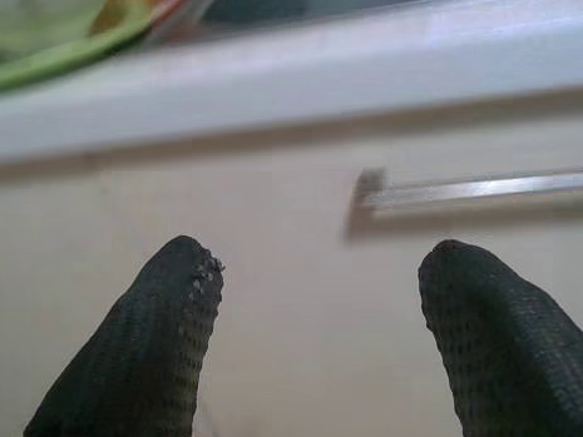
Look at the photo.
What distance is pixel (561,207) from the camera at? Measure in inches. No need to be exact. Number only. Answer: 13
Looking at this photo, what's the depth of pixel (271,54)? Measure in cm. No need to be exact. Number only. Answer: 31
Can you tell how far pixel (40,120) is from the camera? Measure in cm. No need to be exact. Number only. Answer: 32
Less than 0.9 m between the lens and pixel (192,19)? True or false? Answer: true
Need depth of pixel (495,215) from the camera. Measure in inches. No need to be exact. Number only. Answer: 13
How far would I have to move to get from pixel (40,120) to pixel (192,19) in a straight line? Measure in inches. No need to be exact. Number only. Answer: 8
